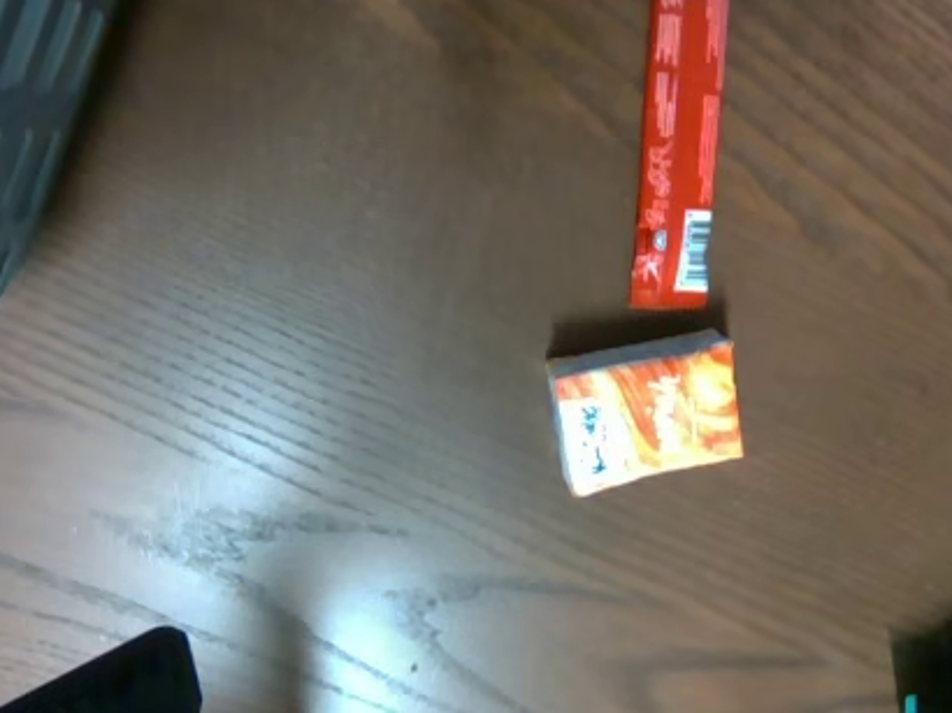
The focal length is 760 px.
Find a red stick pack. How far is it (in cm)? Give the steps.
Location: (688, 26)
Opposite edges: (645, 146), (717, 151)
Span in the image = sqrt((717 - 645)^2 + (151 - 146)^2) = 72 px
Physical span: about 2.8 cm
Distance from the camera = focal length * physical span / span in the image = 760 * 2.8 / 72 = 29.6 cm
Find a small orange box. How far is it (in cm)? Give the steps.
Location: (646, 395)
Opposite edges: (558, 430), (733, 395)
Span in the image = sqrt((733 - 558)^2 + (430 - 395)^2) = 178 px
Physical span: about 7.1 cm
Distance from the camera = focal length * physical span / span in the image = 760 * 7.1 / 178 = 30.3 cm
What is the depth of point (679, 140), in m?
0.291
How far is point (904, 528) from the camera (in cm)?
37.1
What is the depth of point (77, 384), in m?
0.287
